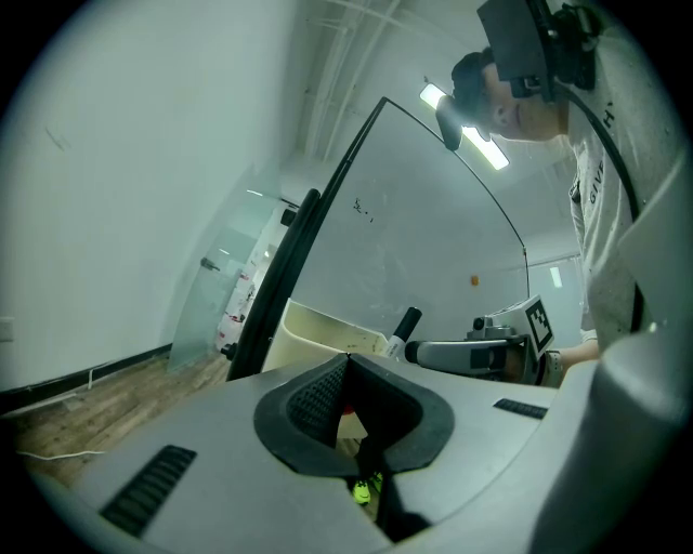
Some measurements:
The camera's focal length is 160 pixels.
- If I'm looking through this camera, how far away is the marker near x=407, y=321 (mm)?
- I'd estimate 169 mm.
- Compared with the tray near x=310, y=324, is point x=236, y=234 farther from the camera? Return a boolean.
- True
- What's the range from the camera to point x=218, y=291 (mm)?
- It's about 1650 mm away.
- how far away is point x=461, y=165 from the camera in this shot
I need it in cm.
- Its depth is about 52.5 cm.
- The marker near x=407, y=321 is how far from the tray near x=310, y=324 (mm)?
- It's about 105 mm.
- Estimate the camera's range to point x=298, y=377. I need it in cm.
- It's 7.2 cm away.
